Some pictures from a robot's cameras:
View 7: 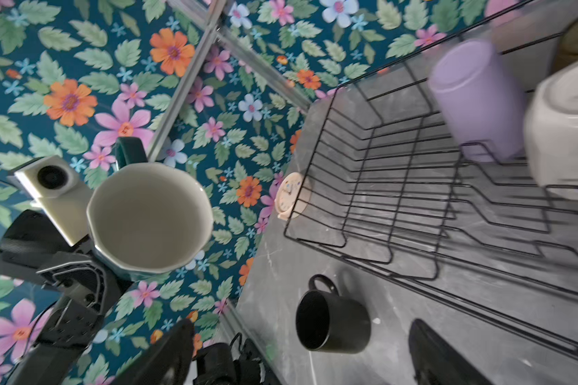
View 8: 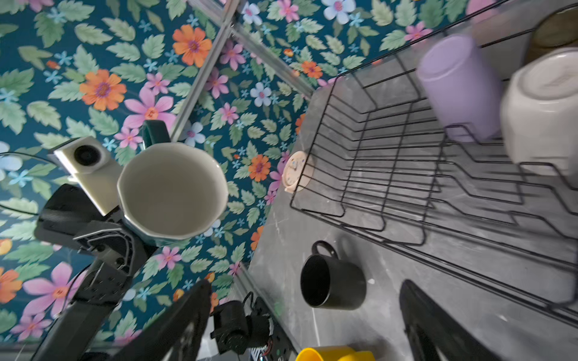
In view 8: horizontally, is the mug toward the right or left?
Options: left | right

left

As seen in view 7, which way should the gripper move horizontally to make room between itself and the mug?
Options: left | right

right

